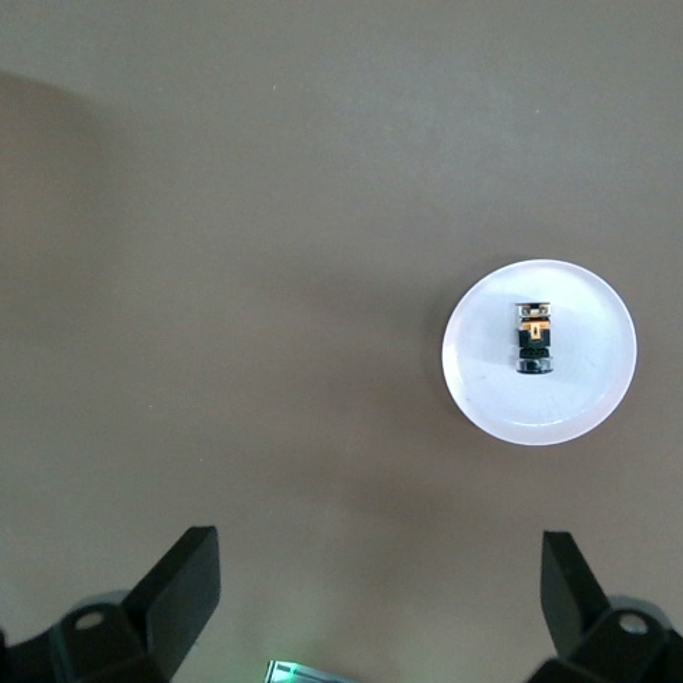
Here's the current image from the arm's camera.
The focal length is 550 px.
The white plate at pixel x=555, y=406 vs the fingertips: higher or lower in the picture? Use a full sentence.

In the picture, the white plate at pixel x=555, y=406 appears higher than the fingertips.

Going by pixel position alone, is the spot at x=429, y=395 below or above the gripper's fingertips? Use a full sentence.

In the frame, the spot at x=429, y=395 is above the gripper's fingertips.

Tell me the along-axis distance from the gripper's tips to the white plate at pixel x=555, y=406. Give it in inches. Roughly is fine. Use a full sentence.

To be level with the white plate at pixel x=555, y=406, the gripper must still advance 15 in.

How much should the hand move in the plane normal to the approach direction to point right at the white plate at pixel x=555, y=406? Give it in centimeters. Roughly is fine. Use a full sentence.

The alignment correction needed for the white plate at pixel x=555, y=406 in the gripper's frame is 15 cm right and 5 cm down.

